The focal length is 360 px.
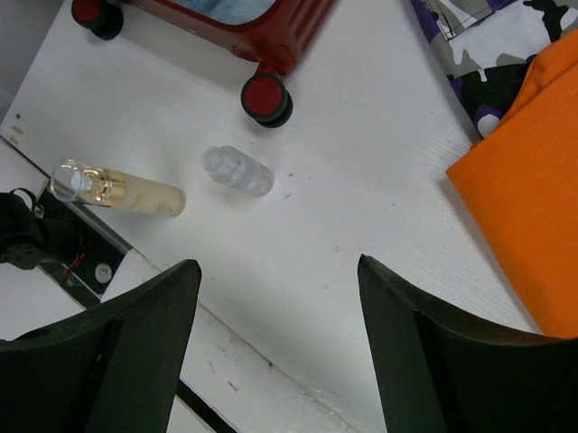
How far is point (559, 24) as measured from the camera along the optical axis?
1.093 ft

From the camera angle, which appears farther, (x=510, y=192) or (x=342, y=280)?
(x=342, y=280)

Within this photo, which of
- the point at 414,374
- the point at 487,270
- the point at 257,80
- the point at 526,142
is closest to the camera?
the point at 414,374

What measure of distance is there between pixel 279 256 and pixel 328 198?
93mm

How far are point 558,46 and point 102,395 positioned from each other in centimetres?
41.4

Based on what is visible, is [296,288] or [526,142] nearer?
[526,142]

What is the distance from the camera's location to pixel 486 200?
0.34 meters

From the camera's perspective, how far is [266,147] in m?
0.46

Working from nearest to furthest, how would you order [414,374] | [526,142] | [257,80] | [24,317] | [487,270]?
[414,374] → [526,142] → [487,270] → [257,80] → [24,317]

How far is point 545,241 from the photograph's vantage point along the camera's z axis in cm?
32.1

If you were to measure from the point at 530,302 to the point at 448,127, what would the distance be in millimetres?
197

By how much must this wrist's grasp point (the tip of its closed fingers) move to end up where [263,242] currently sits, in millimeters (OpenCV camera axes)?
(-29, 10, 300)

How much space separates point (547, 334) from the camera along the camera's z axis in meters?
0.33

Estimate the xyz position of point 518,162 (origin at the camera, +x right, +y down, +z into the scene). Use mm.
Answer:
(205, -50, 317)

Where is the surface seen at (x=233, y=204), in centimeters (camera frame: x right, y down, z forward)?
(-7.5, -1.9, 46.8)

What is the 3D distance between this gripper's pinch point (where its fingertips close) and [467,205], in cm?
27.7

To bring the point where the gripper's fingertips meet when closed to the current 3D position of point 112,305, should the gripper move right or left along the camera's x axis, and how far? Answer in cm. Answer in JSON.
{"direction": "left", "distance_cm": 4.3}

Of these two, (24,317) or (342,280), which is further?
(24,317)

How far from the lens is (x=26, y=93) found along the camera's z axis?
617 mm

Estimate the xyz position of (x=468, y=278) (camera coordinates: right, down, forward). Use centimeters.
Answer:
(18.6, 6.2, 37.2)

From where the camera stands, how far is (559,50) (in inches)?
12.31

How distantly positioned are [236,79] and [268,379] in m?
0.39

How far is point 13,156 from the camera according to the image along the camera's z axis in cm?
60.8

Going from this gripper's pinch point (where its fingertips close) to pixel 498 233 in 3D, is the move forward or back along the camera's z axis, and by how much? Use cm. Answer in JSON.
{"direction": "forward", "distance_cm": 18.9}

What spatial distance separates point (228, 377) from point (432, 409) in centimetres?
41.7

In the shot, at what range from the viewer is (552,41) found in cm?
33.3

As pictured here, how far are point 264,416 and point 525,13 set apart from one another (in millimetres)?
514
